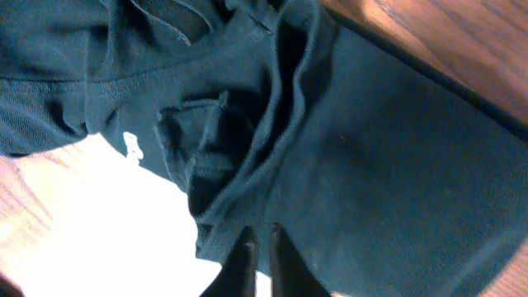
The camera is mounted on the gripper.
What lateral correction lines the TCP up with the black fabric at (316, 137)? right 0.033 metres
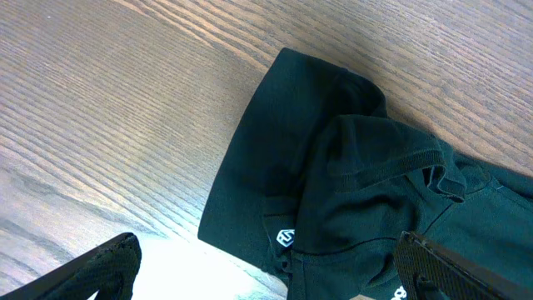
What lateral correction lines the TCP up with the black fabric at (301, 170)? right 0.031 metres
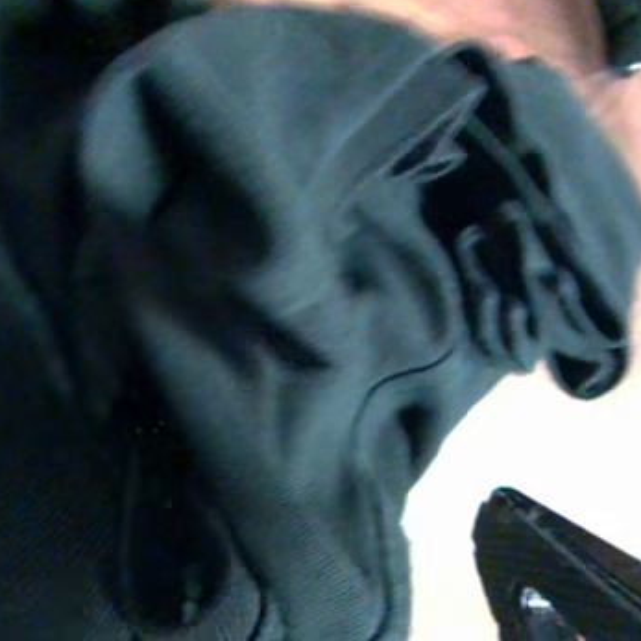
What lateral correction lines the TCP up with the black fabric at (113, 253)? left 0.021 metres
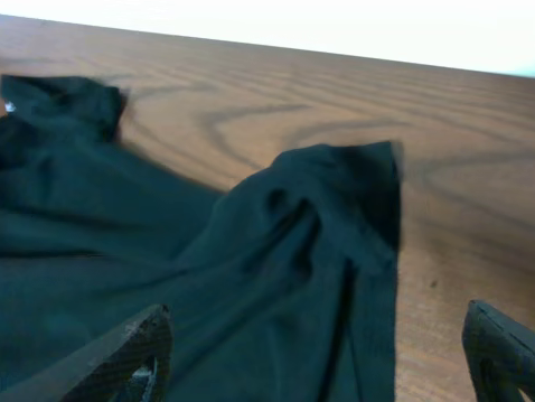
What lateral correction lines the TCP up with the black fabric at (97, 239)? left 0.189 metres
